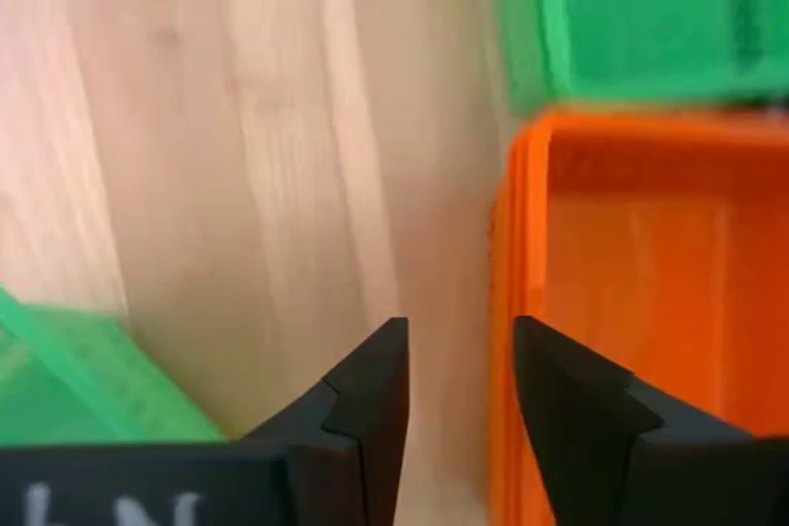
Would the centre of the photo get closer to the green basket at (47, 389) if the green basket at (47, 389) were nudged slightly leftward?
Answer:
No
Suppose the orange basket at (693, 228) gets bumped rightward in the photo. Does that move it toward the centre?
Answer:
No
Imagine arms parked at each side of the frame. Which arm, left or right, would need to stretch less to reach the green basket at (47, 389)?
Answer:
Left
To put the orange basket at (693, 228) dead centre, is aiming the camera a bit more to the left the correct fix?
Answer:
No
